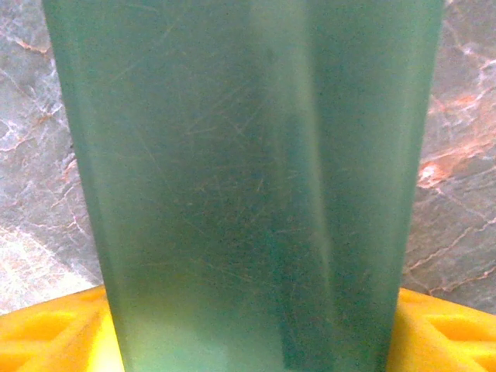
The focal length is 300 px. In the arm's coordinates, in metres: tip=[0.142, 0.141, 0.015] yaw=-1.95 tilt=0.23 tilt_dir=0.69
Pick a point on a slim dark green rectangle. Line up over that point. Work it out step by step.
Slim dark green rectangle: pixel (248, 187)
Where the gripper would land: (252, 297)
Error right in the picture ≈ 0.002 m
Error up in the picture ≈ 0.042 m
Picture right, in the arm's axes = (cos(yaw), sin(yaw)) = (cos(-1.95), sin(-1.95)) = (-0.370, -0.929)
Picture up, in the arm's axes = (-sin(yaw), cos(yaw)) = (0.929, -0.370)
Move = error right · picture right + error up · picture up = 0.002 · (-0.370, -0.929) + 0.042 · (0.929, -0.370) = (0.038, -0.017) m
Target = tip + move = (0.142, 0.141) + (0.038, -0.017) = (0.180, 0.124) m
Distance to move = √(0.038² + (-0.017)²) = 0.042 m
Already lined up (within 0.02 m)? 0.042 ≥ 0.02, so no
